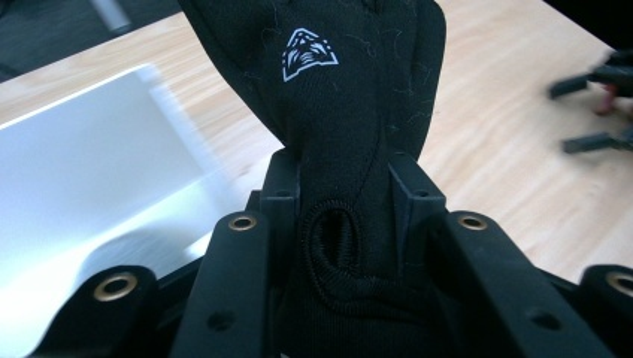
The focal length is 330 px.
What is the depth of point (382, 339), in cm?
8.1
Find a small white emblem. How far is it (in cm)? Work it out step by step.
Position in the image: (308, 54)
Opposite edges: (282, 58), (329, 42)
Size in the image = √((329 - 282)² + (58 - 42)²) = 50 px
True size ≈ 1.6 cm
Depth = focal length × true size / size in the image = 330 × 1.6 / 50 = 10.6 cm
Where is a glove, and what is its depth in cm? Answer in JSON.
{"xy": [351, 112], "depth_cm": 9.8}
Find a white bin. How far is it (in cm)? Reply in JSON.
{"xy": [90, 172], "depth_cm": 22.7}
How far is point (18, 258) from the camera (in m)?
0.259
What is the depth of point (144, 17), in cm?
135.7
